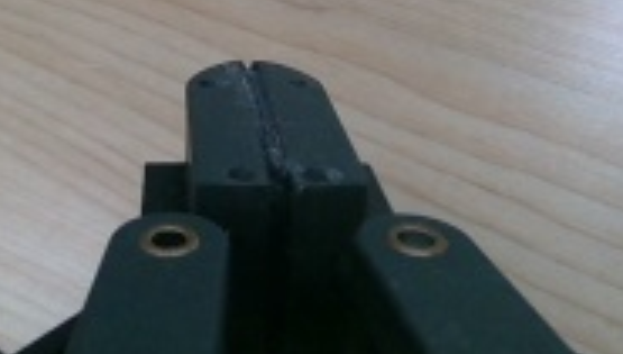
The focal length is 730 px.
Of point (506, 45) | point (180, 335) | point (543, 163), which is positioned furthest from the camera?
point (506, 45)

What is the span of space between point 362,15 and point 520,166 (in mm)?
58

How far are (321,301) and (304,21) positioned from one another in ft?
0.415

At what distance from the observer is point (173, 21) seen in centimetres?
19.3

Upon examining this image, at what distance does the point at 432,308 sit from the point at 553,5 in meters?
0.160

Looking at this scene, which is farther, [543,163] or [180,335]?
[543,163]

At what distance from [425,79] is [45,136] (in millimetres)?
94

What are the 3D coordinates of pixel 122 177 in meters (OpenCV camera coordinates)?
(-0.042, 0.000, 0.161)

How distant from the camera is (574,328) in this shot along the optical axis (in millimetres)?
150

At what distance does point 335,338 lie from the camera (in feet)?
0.276

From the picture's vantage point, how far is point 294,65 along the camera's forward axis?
7.33 inches

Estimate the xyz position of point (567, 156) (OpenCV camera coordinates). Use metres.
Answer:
(0.056, -0.005, 0.174)

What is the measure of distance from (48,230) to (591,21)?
0.147 m

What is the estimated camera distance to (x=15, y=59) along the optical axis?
0.594 feet

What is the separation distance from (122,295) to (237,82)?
44 mm

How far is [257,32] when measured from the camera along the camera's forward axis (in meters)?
0.193

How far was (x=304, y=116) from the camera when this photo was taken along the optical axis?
9.1 centimetres

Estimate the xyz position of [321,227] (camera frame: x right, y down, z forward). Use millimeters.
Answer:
(1, 5, 79)

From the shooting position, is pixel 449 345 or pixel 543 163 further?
pixel 543 163

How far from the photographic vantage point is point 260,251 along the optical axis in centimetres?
8.1

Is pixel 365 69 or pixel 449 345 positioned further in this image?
pixel 365 69

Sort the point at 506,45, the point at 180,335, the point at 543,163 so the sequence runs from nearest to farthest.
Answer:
the point at 180,335 < the point at 543,163 < the point at 506,45

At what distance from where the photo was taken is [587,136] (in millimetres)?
178
